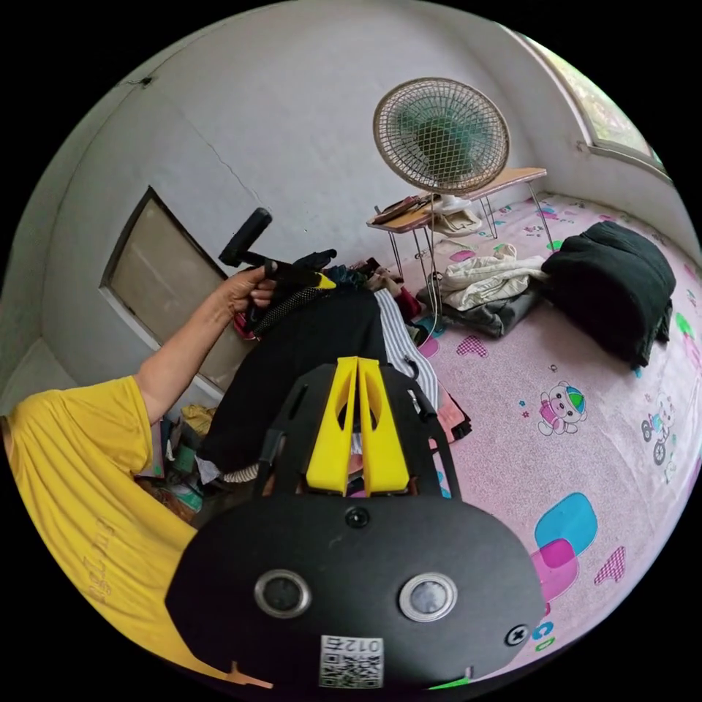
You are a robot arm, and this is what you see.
From this vantage point, how far off is the spot at column 357, row 203, in cm? Round it. -> 100 centimetres
Depth of the spot at column 228, row 343 from the viewer, in cm? Round it. -> 134 centimetres
Is distance camera to the spot at column 326, row 325 smaller than 20 centimetres? Yes or no? -> no
